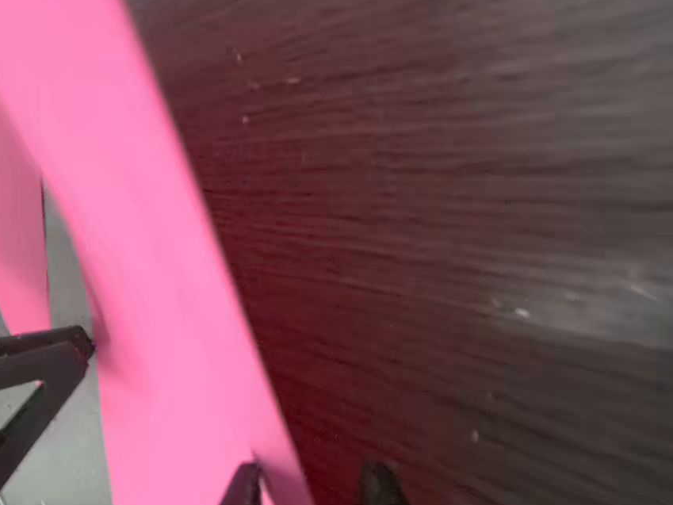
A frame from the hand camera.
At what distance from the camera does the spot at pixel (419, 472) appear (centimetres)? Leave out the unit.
11.4
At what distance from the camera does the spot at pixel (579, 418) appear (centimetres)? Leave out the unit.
8.5
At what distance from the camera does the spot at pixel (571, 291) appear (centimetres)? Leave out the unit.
8.1
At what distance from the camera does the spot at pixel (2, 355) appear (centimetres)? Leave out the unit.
21.8
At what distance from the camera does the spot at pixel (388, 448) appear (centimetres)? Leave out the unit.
12.0
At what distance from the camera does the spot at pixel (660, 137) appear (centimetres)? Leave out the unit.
6.6
